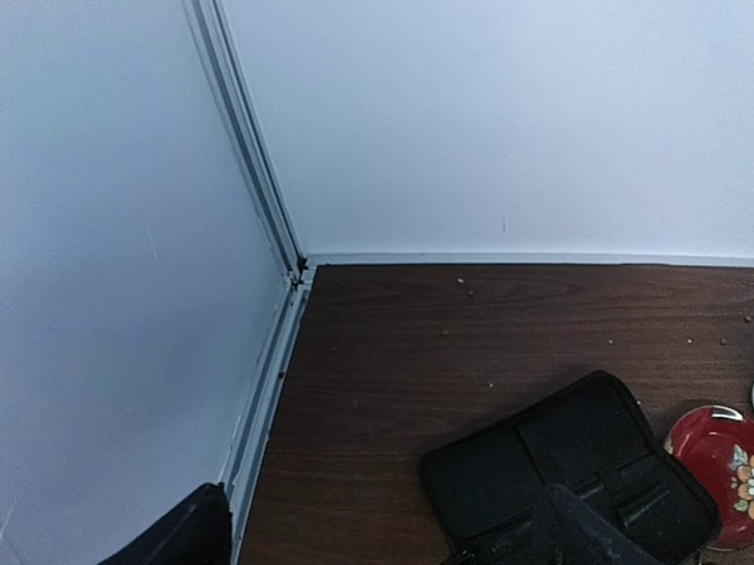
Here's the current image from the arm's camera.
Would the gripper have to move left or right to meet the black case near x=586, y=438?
right
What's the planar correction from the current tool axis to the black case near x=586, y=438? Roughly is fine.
20cm to the right, 19cm down
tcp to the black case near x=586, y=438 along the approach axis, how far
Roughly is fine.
21cm
